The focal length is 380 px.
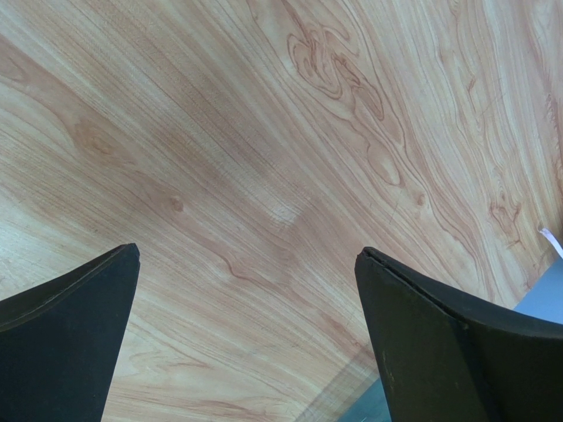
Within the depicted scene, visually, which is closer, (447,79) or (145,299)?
(145,299)

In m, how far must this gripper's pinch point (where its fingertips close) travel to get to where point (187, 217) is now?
0.06

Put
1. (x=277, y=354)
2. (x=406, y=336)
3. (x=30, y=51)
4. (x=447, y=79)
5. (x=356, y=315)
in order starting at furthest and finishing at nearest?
1. (x=356, y=315)
2. (x=277, y=354)
3. (x=447, y=79)
4. (x=30, y=51)
5. (x=406, y=336)

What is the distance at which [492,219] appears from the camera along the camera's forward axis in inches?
13.80

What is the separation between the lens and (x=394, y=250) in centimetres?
29.4

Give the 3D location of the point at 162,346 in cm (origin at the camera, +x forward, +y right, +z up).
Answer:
(21.7, -7.0, -8.0)

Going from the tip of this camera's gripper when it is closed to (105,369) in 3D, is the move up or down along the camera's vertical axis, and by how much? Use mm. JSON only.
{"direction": "down", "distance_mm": 33}

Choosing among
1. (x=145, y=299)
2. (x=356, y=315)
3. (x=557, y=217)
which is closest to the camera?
(x=145, y=299)

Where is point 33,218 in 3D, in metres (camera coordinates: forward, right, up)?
(0.153, -0.107, -0.003)

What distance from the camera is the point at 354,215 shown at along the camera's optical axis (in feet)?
0.84

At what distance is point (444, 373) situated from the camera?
0.09 m

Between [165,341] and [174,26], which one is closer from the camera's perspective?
[174,26]

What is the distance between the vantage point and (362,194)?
252mm

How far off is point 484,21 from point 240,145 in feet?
0.59

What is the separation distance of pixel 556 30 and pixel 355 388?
324 millimetres

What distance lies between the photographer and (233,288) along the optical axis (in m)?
0.23

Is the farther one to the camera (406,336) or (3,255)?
(3,255)

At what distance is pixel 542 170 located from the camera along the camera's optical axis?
35.9 centimetres

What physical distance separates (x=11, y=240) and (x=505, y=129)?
1.098 feet

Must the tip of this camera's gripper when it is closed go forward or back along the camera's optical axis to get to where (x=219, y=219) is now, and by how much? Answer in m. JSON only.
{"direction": "forward", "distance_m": 0.054}

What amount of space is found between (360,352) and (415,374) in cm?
24.3

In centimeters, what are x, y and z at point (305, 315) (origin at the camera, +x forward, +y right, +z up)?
(27.2, 1.6, -7.4)

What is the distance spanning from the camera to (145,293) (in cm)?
19.7

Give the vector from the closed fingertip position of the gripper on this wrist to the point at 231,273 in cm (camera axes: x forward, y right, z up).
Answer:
(7.3, -1.6, -2.0)

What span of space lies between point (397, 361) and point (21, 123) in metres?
0.16

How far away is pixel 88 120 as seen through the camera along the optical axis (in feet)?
0.49

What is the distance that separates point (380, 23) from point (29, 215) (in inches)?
7.80
